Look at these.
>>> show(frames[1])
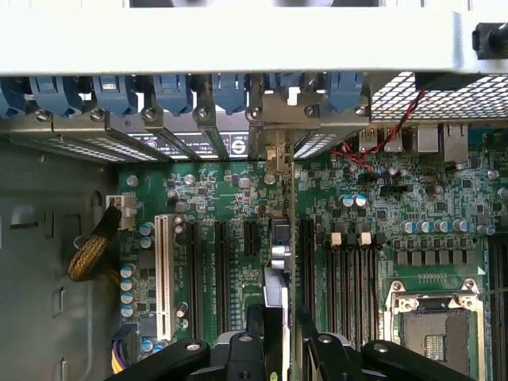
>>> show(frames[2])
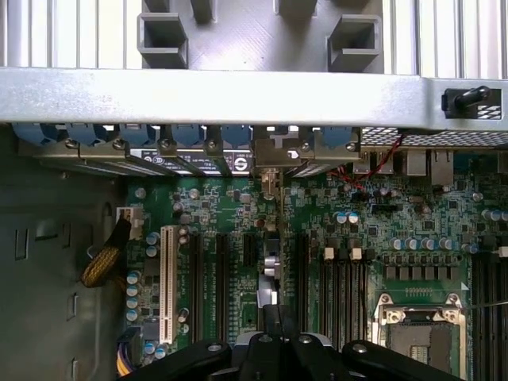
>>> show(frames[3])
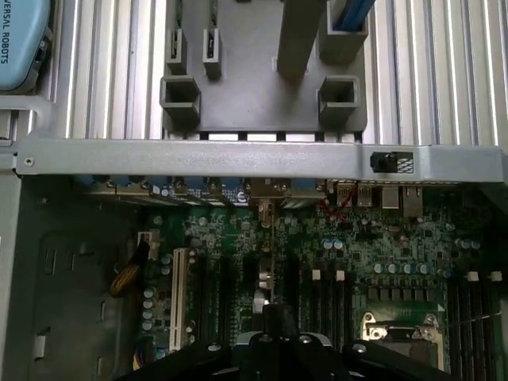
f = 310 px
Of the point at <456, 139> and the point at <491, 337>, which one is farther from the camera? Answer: the point at <456, 139>
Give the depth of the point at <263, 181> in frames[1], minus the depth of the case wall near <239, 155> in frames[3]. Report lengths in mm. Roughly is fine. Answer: 90mm
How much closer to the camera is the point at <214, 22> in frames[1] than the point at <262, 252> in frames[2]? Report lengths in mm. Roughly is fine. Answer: 166mm
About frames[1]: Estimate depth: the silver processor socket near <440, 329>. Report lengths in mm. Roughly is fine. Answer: 230mm
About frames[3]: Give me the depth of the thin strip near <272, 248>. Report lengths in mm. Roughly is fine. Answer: 284mm
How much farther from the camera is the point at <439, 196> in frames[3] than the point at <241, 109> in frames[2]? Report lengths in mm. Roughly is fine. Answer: 194mm
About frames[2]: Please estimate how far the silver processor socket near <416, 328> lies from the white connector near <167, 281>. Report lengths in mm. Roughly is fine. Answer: 199mm
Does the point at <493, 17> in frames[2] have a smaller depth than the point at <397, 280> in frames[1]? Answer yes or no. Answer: no
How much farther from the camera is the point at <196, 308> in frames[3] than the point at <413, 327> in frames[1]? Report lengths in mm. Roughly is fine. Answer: 51mm
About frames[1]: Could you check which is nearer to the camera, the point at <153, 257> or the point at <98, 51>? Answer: the point at <98, 51>
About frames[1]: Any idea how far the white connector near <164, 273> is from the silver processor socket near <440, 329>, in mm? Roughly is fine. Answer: 207mm
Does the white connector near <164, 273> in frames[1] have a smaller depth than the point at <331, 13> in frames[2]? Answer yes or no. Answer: yes
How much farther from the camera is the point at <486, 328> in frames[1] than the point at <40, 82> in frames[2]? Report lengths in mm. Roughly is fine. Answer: 142mm
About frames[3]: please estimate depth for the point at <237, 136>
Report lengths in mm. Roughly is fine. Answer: 321mm
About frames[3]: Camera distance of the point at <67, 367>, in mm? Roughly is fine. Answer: 184mm
